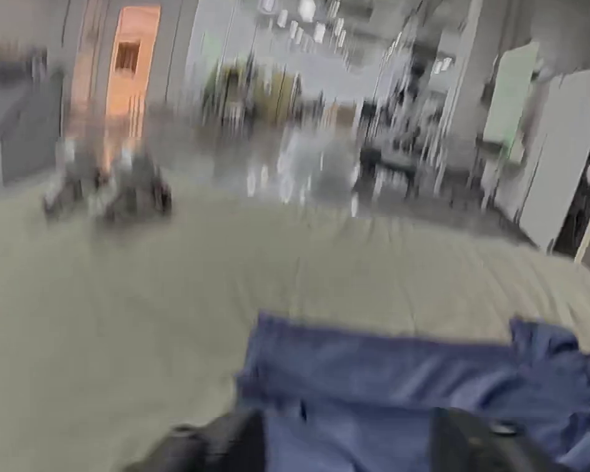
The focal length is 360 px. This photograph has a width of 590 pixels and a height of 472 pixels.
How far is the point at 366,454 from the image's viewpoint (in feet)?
1.029

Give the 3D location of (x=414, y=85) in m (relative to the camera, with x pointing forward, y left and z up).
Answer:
(3.798, -1.350, 1.801)

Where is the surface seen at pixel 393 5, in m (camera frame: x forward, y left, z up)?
(6.610, -1.974, 5.167)

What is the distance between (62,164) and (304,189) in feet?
8.505

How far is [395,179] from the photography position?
3514 mm

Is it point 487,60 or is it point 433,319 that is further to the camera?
point 487,60

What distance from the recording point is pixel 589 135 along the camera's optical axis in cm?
207.1

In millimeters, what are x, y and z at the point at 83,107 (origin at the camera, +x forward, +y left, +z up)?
(6281, 4417, 2637)

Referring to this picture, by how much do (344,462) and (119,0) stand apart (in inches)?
327.18

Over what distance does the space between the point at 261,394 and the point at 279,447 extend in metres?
0.074

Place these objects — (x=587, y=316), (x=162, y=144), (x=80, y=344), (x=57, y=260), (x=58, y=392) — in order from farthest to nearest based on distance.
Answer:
(x=162, y=144), (x=587, y=316), (x=57, y=260), (x=80, y=344), (x=58, y=392)

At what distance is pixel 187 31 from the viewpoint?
245.51 inches

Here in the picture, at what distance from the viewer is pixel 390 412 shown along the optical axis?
37.4 cm

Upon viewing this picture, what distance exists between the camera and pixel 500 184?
3944 millimetres

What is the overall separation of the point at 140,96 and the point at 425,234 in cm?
725.3

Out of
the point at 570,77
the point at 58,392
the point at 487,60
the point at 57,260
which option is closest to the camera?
the point at 58,392

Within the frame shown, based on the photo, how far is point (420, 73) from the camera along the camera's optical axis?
3807 mm

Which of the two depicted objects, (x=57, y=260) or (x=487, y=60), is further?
(x=487, y=60)

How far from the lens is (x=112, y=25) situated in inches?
232.50

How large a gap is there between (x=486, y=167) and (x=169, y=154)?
4057 millimetres

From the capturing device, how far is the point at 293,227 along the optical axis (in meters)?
0.891

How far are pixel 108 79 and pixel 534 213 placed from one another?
302.95 inches

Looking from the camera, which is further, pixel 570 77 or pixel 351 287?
pixel 570 77
